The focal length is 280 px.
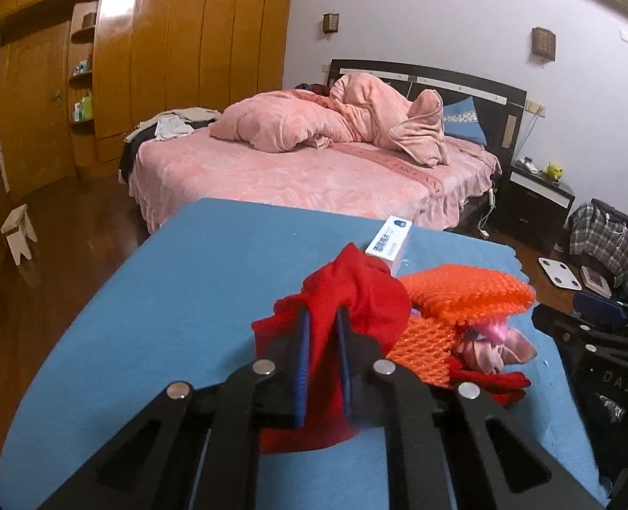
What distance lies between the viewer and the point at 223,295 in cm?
28.7

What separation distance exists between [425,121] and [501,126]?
1182 millimetres

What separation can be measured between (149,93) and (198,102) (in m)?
0.594

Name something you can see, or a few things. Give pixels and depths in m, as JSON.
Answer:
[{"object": "wooden wardrobe", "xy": [163, 66], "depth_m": 1.973}, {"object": "blue table", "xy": [177, 294], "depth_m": 0.280}, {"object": "red cloth", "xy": [362, 294], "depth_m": 0.132}]

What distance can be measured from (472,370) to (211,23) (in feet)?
11.067

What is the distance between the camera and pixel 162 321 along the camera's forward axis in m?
0.246

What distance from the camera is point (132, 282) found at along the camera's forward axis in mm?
285

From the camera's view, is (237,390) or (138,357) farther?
(138,357)

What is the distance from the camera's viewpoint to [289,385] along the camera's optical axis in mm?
73

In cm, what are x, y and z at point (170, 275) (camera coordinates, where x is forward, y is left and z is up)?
(30.5, 17.5, -2.5)

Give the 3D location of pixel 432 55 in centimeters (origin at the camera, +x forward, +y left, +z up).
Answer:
(171.5, -98.0, 167.9)

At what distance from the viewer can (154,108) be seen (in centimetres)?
217.0

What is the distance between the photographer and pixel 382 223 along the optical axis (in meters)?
0.450

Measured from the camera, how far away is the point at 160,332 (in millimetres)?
234

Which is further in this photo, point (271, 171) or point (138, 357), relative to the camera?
point (271, 171)

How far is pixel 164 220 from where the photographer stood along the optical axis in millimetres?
850

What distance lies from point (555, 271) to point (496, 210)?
1.943 ft

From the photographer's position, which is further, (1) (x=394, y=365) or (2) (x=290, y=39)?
(2) (x=290, y=39)
